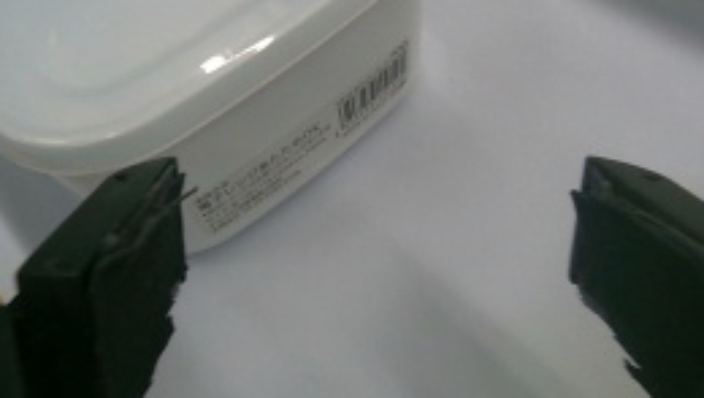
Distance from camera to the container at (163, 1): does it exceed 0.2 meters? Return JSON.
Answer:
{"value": false}
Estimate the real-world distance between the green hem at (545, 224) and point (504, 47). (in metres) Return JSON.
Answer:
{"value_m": null}
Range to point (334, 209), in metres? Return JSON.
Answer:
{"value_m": 0.166}
